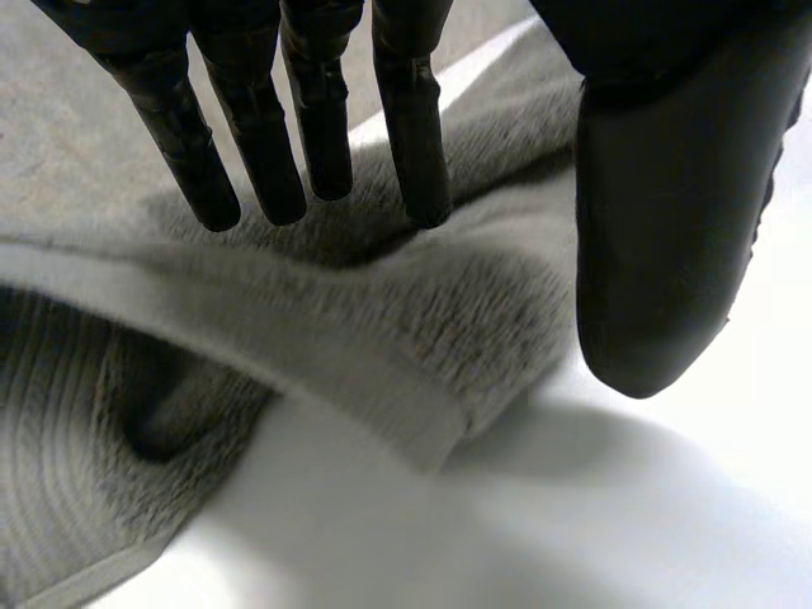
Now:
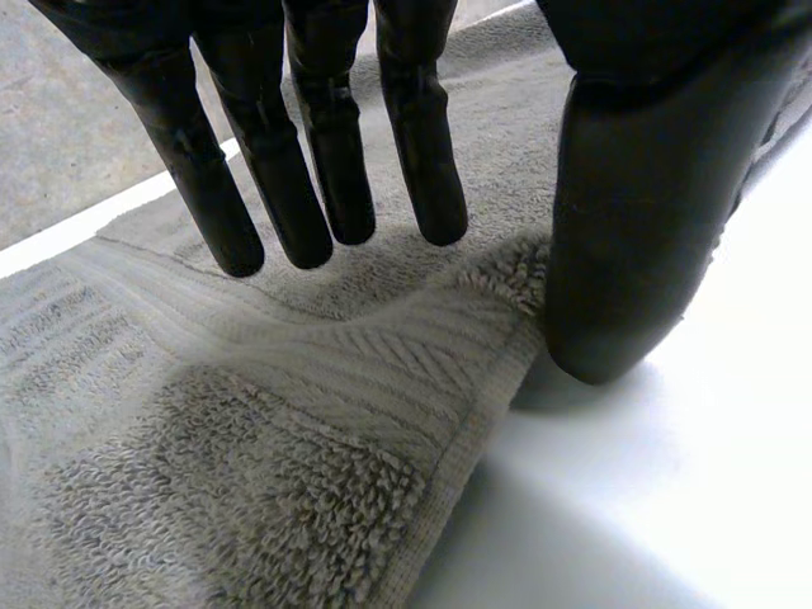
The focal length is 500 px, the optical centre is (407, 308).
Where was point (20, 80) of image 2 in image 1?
[34, 166]
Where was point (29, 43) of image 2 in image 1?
[40, 127]
